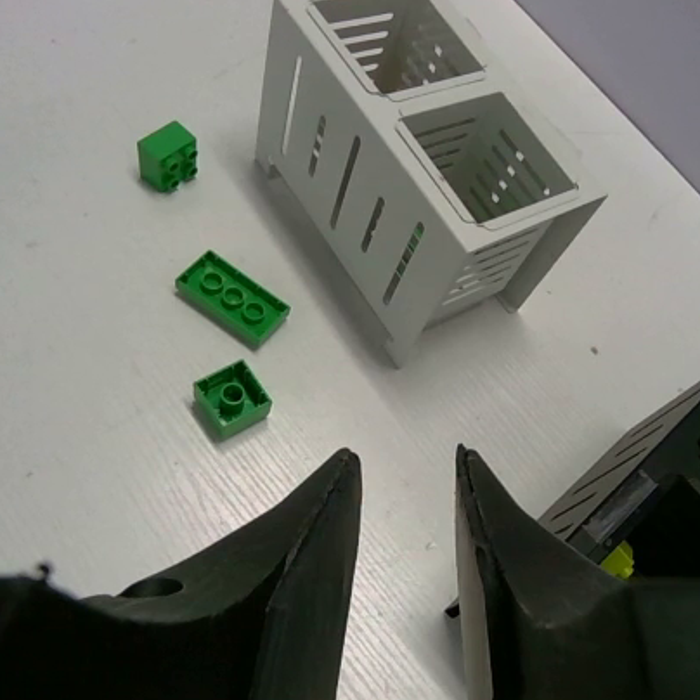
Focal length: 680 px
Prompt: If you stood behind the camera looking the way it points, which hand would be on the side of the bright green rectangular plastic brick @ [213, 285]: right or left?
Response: left

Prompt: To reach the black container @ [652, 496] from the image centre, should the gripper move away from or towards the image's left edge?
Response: away from

